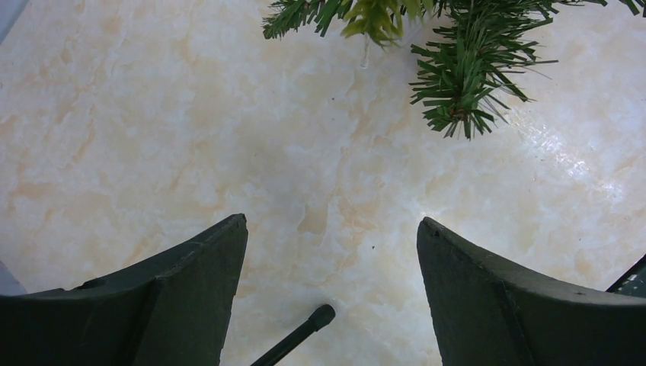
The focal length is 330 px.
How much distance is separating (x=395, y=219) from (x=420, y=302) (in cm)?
8.5

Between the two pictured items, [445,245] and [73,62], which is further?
[73,62]

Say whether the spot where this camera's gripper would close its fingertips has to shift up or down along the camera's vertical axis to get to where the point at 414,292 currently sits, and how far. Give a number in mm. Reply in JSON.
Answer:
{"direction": "down", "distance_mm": 90}

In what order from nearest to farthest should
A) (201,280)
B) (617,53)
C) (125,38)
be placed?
1. (201,280)
2. (617,53)
3. (125,38)

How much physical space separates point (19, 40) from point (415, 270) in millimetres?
562

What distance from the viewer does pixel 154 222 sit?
0.384 metres

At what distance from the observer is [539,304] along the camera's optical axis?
6.1 cm

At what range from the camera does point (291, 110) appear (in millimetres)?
353

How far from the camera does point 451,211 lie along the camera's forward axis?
1.058 ft

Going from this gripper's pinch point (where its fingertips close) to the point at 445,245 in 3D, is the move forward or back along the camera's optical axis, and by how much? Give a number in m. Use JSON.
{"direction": "back", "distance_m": 0.037}

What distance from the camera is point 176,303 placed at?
0.280ft

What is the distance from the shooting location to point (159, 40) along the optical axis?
1.254ft

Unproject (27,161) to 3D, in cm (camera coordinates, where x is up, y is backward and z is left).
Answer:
(2.8, -41.8, 38.7)

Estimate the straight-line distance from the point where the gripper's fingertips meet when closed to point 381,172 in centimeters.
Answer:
19.6

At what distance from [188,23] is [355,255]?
322 mm

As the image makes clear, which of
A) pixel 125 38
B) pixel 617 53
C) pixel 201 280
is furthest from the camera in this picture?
pixel 125 38

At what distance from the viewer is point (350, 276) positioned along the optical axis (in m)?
0.341

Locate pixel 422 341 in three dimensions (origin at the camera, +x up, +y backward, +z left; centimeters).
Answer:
(-15.9, -32.7, -9.4)

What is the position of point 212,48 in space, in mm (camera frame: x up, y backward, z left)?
(152, -370, 131)

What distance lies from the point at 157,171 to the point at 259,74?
165 millimetres

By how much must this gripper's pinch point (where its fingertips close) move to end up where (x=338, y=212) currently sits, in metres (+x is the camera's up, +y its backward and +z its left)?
(-0.011, -0.194, -0.011)

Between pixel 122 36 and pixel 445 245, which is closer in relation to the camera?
pixel 445 245

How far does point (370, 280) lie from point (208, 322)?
0.821ft

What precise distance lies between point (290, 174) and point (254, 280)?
0.405 feet

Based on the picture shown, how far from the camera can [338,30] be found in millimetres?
343

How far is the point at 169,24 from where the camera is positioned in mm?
380

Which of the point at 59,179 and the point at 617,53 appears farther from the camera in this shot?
the point at 59,179
